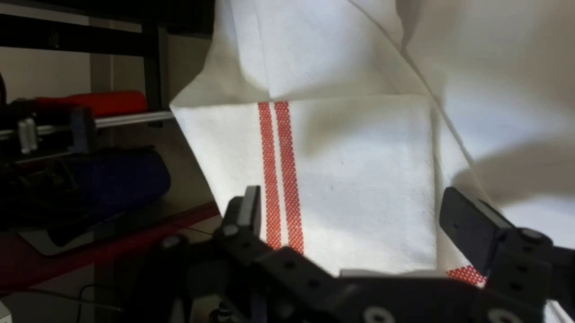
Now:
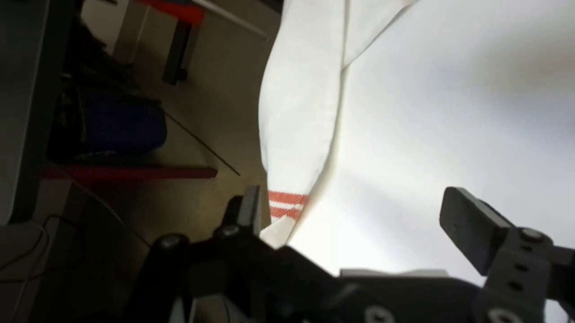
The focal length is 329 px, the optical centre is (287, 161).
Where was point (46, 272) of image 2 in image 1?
out of view
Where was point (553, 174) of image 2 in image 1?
out of view
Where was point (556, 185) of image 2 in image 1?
out of view
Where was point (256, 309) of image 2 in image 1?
on the gripper
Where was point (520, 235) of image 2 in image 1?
on the gripper
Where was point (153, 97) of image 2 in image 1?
[145, 142]
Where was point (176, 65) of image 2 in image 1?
[156, 105]
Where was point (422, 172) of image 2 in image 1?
hidden
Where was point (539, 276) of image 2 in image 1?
on the gripper
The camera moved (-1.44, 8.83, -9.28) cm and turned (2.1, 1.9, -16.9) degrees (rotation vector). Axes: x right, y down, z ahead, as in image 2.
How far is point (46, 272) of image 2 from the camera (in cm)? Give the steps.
Match in image 1: out of view, so can't triangulate
Depth: about 211.8 cm
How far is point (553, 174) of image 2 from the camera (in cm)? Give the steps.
Match in image 1: out of view, so can't triangulate
Depth: about 20.6 cm
